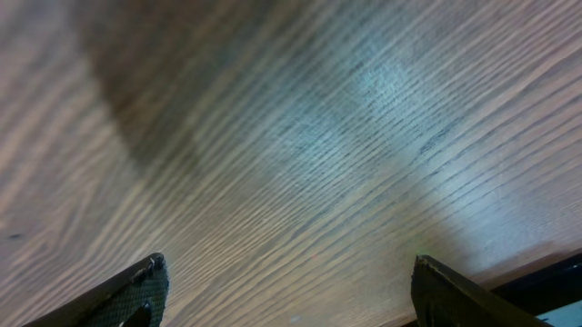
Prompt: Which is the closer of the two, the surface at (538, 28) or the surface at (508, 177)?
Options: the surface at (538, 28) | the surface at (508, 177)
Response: the surface at (538, 28)

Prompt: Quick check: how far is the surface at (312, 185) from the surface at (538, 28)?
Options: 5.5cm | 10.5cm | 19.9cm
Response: 10.5cm

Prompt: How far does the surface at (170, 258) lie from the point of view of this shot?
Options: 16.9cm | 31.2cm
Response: 16.9cm

